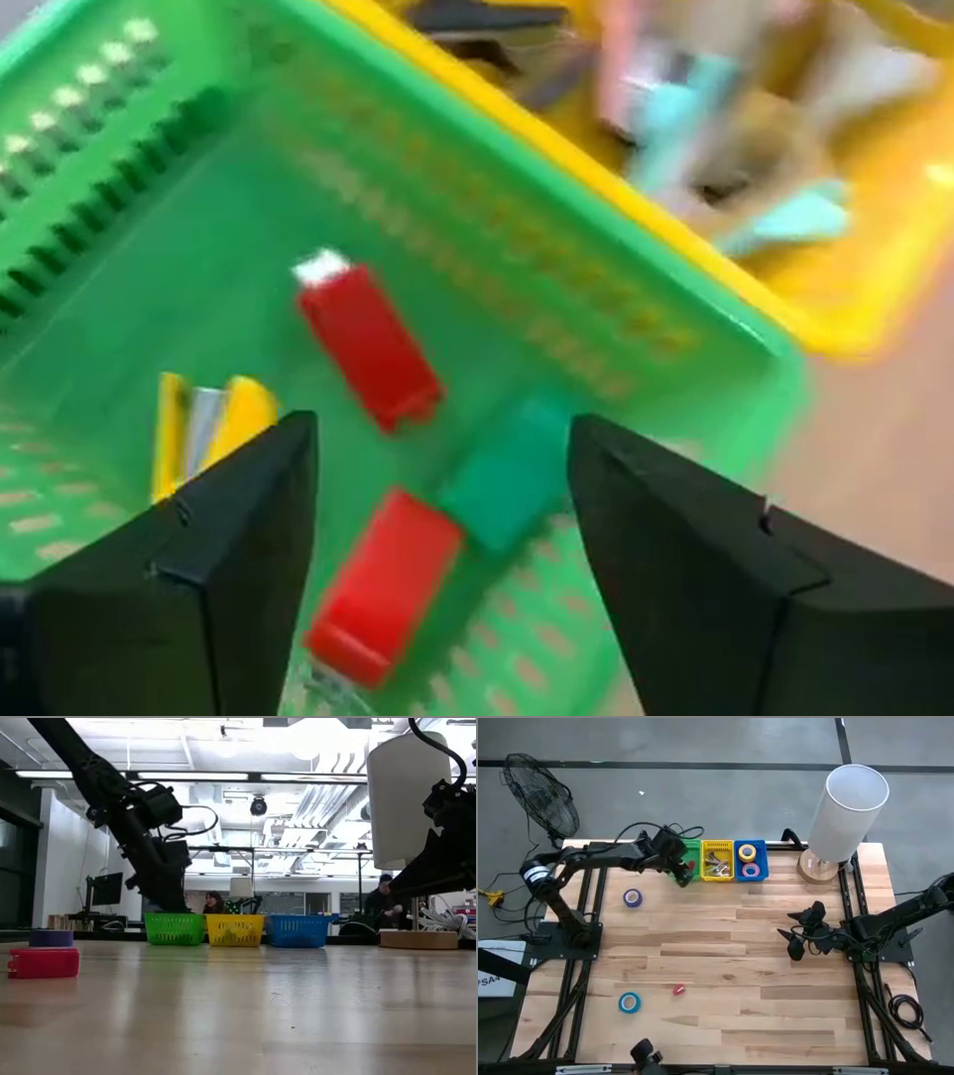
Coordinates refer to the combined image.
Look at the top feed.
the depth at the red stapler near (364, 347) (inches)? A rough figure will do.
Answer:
6 in
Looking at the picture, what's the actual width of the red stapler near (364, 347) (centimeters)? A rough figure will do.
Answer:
2 cm
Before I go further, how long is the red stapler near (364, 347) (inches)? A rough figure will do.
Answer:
2 in
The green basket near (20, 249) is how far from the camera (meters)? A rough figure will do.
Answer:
0.15 m
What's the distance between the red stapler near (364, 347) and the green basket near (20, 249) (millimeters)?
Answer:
79 mm
